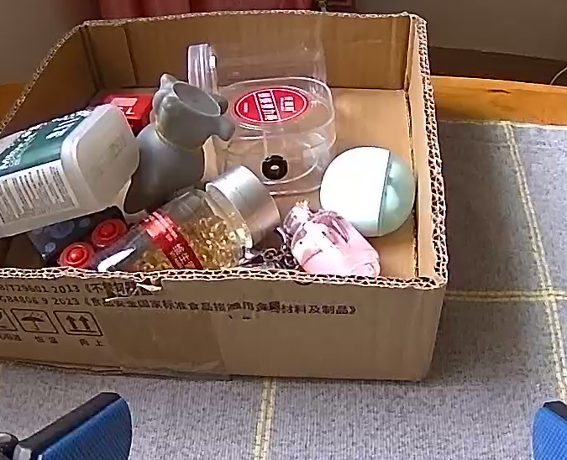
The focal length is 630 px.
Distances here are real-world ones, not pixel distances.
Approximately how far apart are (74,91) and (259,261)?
216mm

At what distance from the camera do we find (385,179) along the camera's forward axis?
0.335 meters

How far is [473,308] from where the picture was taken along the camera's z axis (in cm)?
32.4

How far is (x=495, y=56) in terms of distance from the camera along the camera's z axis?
55.85 inches

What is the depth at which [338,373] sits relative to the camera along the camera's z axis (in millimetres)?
289

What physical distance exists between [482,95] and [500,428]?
0.921ft

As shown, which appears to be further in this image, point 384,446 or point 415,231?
point 415,231

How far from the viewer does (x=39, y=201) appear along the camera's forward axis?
0.295 metres

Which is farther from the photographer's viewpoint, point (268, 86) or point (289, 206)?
point (268, 86)

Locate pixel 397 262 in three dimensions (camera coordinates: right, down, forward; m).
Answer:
(0.061, 0.017, 0.329)

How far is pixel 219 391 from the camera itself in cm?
30.0

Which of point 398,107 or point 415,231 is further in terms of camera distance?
point 398,107

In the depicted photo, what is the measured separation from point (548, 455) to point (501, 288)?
0.224 m

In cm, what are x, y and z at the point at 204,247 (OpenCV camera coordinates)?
(-3.8, 0.8, 29.7)

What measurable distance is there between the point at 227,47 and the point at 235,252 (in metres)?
0.183

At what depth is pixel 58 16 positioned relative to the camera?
2.350 ft

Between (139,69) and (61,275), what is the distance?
25.0 cm

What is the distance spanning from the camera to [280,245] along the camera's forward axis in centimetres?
32.0

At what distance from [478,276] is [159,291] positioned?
181 mm

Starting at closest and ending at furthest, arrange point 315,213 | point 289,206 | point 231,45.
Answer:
point 315,213 < point 289,206 < point 231,45

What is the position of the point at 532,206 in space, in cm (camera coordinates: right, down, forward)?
(15.7, -1.6, 37.6)

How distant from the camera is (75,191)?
0.950ft

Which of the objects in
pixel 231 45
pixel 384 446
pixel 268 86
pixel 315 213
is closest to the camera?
pixel 384 446
